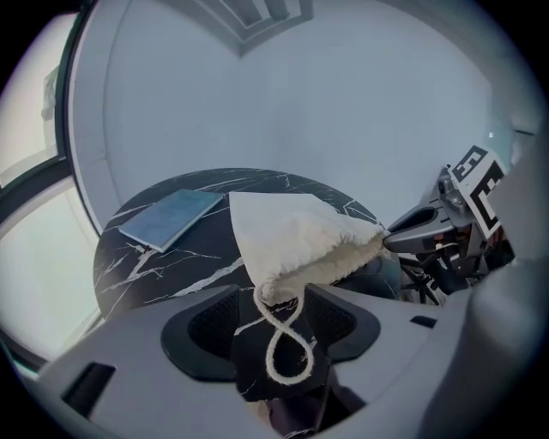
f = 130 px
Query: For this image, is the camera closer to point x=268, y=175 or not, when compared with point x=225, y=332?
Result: no
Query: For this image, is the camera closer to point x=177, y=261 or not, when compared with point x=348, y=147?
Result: yes
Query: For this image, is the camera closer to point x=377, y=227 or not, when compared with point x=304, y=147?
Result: yes
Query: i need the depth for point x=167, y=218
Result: The estimated depth of point x=167, y=218 from the camera is 21.2 centimeters.
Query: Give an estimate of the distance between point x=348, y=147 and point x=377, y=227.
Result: Measured point to point, point x=348, y=147 and point x=377, y=227 are 85.8 centimeters apart.
